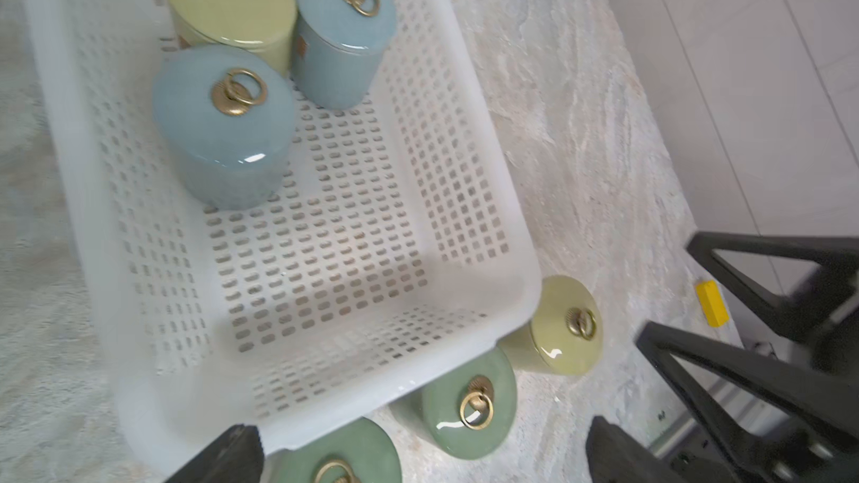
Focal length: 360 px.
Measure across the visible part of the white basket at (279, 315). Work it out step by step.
Real size ≈ 26.7 cm
Opposite edges: (66, 193), (483, 99)
Apparent size = √((483 − 66)² + (193 − 99)²) = 427 px
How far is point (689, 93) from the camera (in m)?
0.589
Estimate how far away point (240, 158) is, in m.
0.214
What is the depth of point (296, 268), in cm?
29.9
